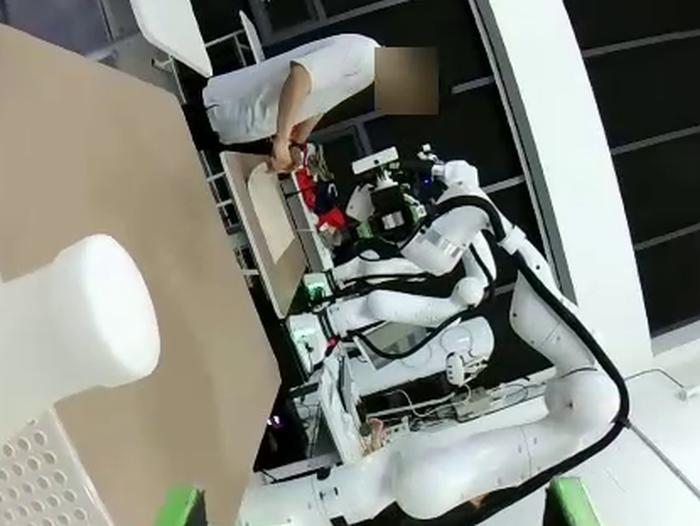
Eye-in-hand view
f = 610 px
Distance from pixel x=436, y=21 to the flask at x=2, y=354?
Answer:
4.79 m
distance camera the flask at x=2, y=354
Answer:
0.17 m
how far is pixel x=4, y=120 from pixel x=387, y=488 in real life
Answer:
0.85 m
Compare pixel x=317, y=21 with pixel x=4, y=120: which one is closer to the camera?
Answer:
Pixel x=4, y=120
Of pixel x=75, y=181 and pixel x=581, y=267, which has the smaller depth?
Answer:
Pixel x=75, y=181
